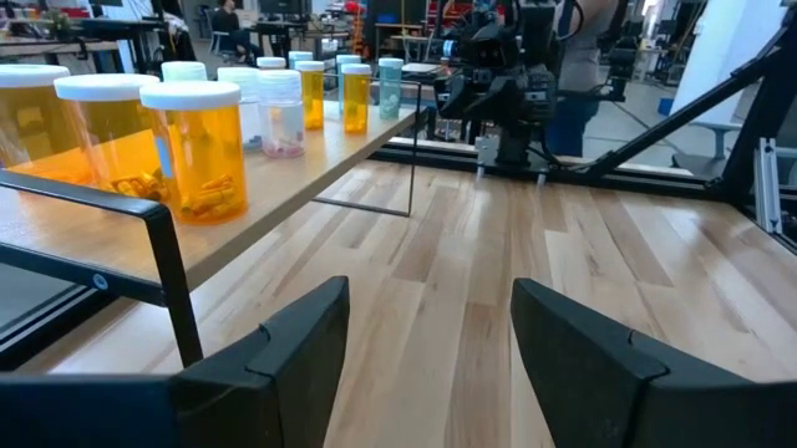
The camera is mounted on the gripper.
### Is the tool tip left of the bottle at x=280, y=105? (Y/N)
N

### Are my fingertips within 500 mm of the white round cap at x=37, y=74? (Y/N)
Y

### Still short of the bottle at x=280, y=105 after the jaws advance 100 mm straight ahead? (Y/N)
Y

